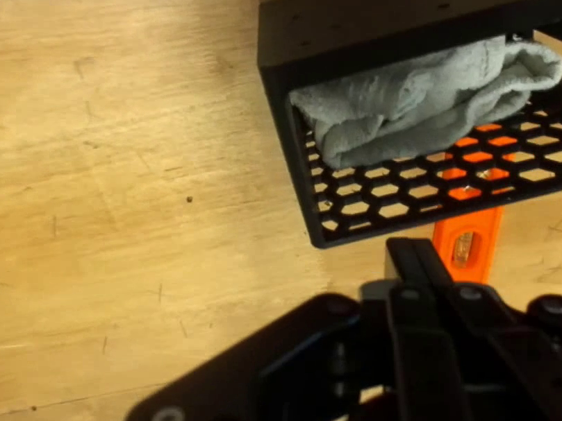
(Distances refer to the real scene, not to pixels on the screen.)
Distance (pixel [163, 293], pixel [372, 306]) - 28 cm.
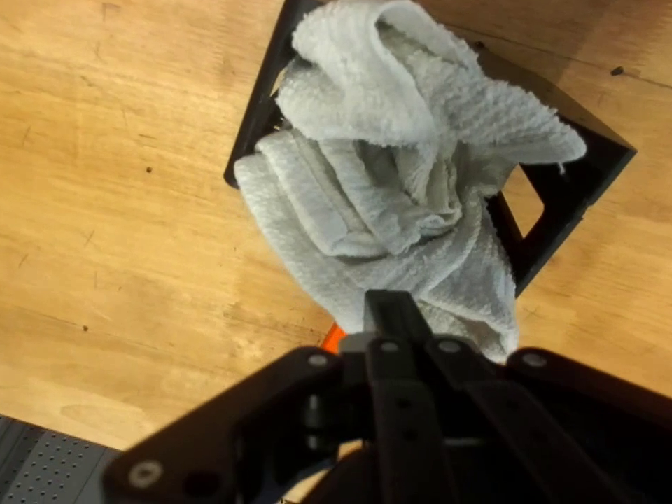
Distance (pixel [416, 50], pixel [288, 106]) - 5 cm.
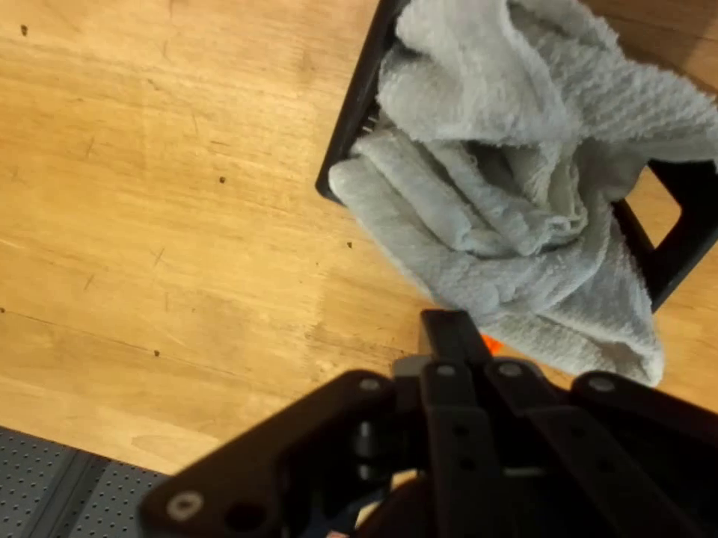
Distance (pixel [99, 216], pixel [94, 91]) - 9 cm.
